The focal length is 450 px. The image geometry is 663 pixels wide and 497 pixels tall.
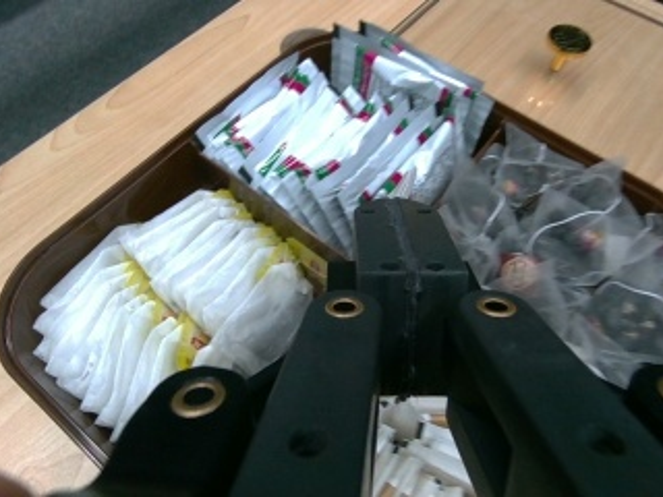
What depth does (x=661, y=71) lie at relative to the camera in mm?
344

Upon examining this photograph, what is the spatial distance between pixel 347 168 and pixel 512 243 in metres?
0.09

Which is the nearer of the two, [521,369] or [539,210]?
[521,369]

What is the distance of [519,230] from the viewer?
8.59 inches

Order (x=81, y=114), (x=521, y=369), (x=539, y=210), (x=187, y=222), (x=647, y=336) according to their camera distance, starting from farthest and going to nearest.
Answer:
1. (x=81, y=114)
2. (x=187, y=222)
3. (x=539, y=210)
4. (x=647, y=336)
5. (x=521, y=369)

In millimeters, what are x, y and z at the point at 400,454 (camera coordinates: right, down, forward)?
(28, 82, 176)

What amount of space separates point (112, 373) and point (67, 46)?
4.899 feet

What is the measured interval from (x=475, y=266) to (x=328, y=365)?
0.15m

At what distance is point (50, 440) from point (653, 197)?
0.33 metres

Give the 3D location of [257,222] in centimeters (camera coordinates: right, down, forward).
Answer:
(-4.1, -1.4, 25.4)

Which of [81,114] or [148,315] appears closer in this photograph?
[148,315]

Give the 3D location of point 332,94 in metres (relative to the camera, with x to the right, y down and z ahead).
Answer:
(0.001, -0.090, 0.264)

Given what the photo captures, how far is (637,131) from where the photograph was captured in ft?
1.04

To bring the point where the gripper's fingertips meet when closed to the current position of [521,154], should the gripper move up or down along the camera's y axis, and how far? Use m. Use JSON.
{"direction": "up", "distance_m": 0.052}

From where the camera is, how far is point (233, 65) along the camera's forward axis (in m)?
0.35

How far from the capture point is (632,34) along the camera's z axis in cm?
36.5

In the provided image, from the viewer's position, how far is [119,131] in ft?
1.06

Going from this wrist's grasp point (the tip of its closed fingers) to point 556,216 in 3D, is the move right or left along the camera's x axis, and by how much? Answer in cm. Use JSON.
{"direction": "right", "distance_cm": 9.3}

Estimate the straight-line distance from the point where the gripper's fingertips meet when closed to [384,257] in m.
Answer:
0.02

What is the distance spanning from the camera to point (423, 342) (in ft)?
0.29

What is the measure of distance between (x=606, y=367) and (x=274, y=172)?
0.18 m

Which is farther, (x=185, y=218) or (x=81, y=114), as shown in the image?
(x=81, y=114)

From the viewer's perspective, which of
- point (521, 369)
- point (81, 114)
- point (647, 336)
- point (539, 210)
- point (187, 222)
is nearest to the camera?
point (521, 369)

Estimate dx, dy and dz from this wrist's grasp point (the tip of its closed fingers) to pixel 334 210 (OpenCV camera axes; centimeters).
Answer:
(-1.5, -2.1, 11.6)

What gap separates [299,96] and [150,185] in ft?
0.31

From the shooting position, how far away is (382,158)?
0.744 feet

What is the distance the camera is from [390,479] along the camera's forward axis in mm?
172
